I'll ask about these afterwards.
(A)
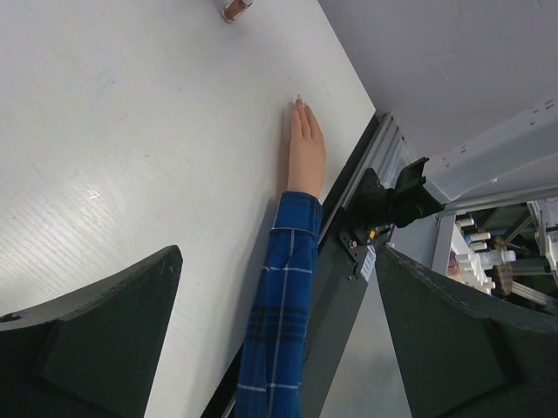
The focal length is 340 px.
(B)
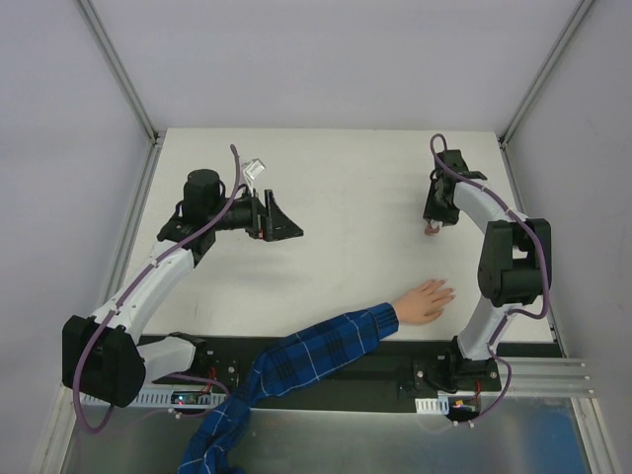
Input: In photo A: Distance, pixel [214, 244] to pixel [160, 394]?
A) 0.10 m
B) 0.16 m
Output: B
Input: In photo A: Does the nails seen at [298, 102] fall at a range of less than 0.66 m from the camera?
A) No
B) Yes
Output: B
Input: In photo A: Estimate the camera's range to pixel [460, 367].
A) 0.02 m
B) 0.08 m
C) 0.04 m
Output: B
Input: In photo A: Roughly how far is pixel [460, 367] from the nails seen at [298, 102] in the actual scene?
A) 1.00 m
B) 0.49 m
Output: B
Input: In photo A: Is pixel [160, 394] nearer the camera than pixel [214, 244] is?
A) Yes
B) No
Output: A
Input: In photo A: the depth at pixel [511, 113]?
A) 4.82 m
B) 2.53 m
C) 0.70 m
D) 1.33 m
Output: C
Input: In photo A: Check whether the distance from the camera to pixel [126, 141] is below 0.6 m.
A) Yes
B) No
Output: A
